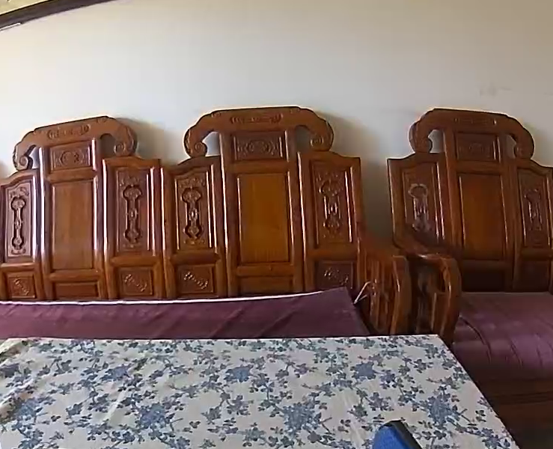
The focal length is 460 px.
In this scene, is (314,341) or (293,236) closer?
(314,341)

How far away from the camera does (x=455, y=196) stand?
5.234 feet

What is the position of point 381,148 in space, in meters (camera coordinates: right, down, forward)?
(0.390, -0.284, 1.662)

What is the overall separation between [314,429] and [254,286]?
38.09 inches

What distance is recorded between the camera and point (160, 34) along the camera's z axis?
1607 millimetres

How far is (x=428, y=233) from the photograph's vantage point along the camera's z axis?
159.2cm

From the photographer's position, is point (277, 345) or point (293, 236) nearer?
point (277, 345)

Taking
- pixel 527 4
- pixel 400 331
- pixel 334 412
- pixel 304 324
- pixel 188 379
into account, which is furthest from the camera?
pixel 527 4

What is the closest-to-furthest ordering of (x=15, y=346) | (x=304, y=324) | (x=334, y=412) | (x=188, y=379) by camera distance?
(x=334, y=412), (x=188, y=379), (x=15, y=346), (x=304, y=324)

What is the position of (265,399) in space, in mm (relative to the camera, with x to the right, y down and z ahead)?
(-13, 284, 719)

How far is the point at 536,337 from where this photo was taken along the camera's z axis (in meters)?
1.112

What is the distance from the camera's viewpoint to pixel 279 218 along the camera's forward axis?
160.4 cm

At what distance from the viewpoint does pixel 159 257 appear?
5.242ft

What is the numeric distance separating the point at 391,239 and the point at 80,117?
122.8cm

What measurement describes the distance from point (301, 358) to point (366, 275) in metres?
0.664

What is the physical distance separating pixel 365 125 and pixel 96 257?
3.603 feet

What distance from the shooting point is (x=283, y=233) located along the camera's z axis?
1.598 m

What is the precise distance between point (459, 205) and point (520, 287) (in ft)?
1.272

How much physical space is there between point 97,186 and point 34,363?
3.059 feet

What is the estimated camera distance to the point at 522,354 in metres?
1.025

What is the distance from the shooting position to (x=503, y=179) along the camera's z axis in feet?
5.223

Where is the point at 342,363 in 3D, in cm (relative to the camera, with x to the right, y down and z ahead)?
(13.1, 25.7, 84.4)

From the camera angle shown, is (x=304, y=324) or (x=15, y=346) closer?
(x=15, y=346)
